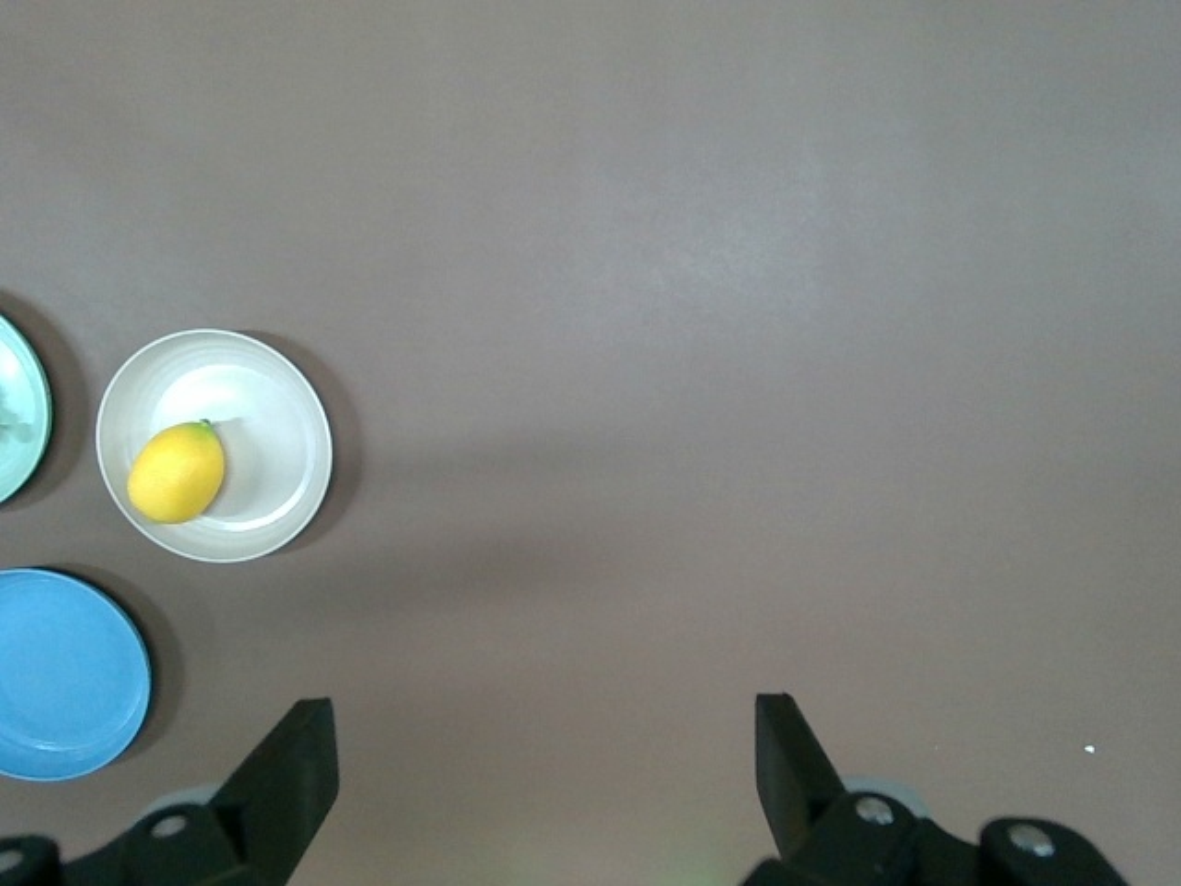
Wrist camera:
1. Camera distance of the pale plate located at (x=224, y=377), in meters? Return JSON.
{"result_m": 0.61}
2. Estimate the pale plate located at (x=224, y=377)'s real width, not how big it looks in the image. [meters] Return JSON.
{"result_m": 0.20}
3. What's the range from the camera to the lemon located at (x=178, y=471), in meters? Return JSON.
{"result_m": 0.55}
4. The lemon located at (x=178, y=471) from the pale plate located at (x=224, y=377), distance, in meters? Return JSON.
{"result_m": 0.10}
